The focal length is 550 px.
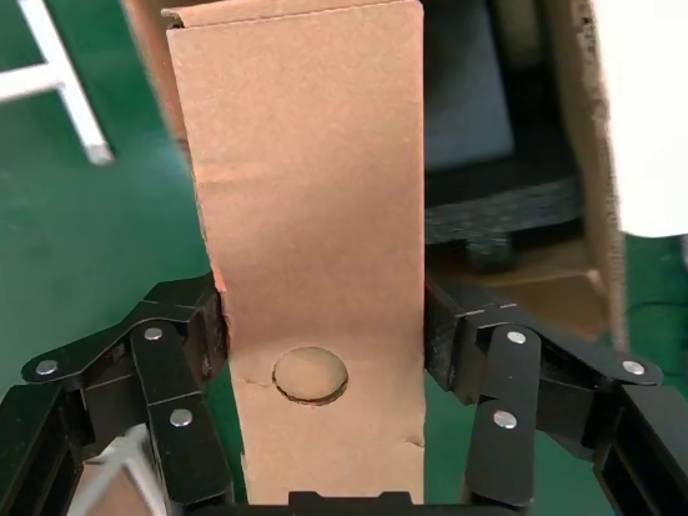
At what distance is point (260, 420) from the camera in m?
0.153

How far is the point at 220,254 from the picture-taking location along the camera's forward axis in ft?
0.438

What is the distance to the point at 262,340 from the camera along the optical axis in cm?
14.3

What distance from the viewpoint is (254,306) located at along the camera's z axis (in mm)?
140

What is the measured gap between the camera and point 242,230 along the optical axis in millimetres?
131
